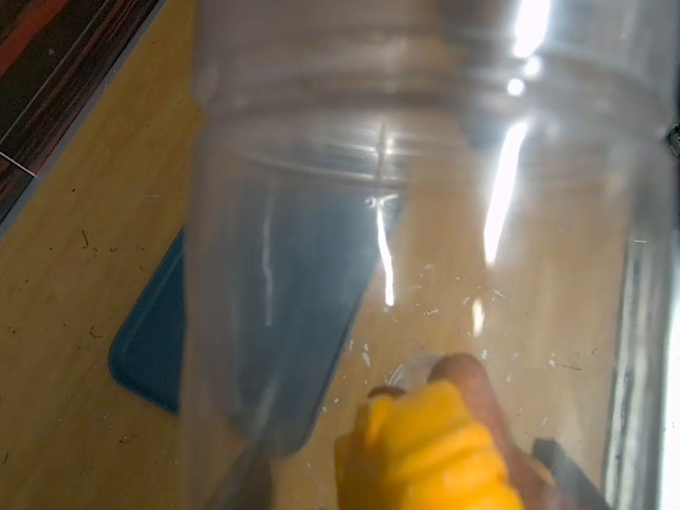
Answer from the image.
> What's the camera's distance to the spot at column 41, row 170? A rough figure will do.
577 mm
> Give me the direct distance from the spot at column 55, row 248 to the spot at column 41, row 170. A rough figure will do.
126 mm
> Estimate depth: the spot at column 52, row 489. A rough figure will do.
417 mm
